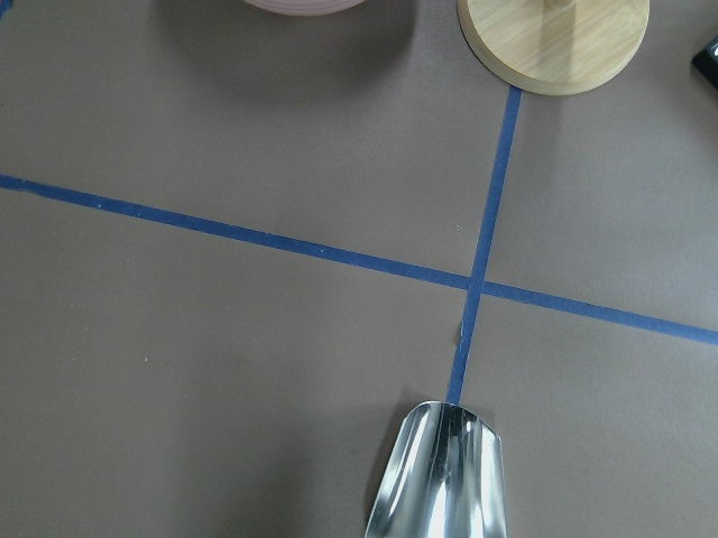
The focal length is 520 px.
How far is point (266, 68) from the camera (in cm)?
40.3
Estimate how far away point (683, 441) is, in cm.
38.7
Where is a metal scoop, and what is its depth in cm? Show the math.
Position in the image: (442, 482)
Endpoints: (386, 469), (502, 469)
Size in the image = 502 - 386 = 116 px
Physical size ≈ 8.3 cm
Distance = focal length × physical size / size in the image = 520 × 8.3 / 116 = 37.2 cm
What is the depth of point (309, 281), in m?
0.389
